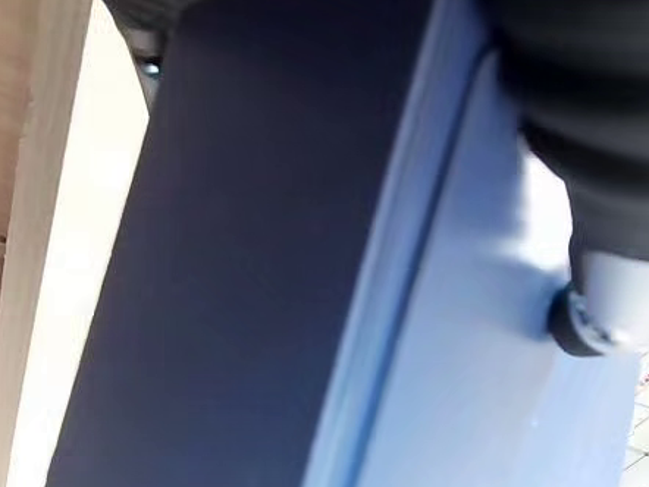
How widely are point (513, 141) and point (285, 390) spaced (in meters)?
0.048

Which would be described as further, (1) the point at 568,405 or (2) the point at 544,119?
(1) the point at 568,405

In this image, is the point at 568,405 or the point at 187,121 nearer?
the point at 187,121

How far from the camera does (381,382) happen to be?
2.40 inches

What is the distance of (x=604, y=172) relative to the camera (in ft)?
0.209

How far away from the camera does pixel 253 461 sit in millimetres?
61

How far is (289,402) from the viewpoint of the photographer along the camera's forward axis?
0.195 ft

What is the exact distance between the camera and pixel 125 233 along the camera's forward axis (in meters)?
0.072

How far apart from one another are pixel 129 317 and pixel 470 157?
0.056 meters

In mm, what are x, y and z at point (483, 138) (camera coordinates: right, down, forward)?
(21, -14, 65)

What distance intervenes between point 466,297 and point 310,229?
0.091ft

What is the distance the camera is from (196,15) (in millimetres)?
71

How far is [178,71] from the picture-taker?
0.233ft

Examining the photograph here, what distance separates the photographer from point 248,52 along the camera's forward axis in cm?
6.6

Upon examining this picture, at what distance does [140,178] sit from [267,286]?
29mm

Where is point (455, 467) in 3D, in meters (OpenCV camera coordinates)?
(0.024, 0.040, 0.083)

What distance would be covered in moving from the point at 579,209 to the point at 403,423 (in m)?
0.041

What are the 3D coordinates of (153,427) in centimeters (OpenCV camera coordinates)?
(-2.6, 2.8, 6.7)

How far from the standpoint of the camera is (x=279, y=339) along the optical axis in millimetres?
61

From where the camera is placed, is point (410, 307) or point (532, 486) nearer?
point (410, 307)
